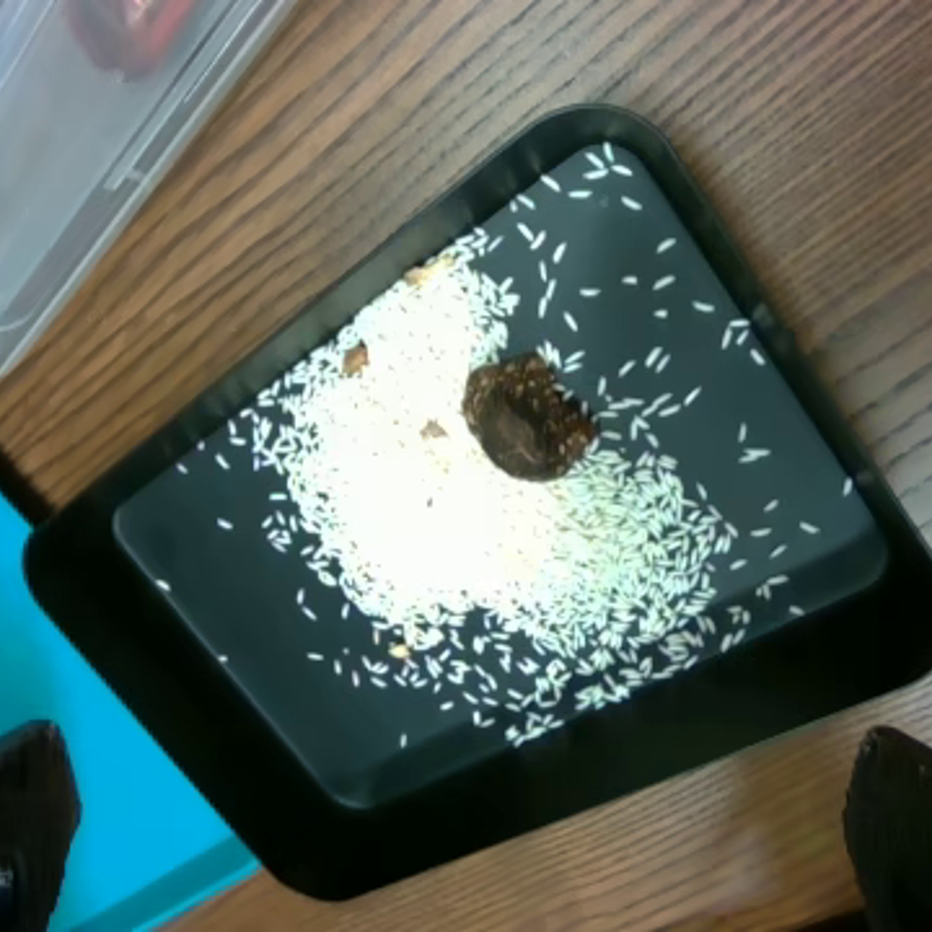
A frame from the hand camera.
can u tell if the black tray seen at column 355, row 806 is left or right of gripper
Left

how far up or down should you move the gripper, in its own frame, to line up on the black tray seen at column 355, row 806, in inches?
8.4 inches down

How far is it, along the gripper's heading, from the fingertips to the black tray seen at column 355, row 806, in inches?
7.7 inches

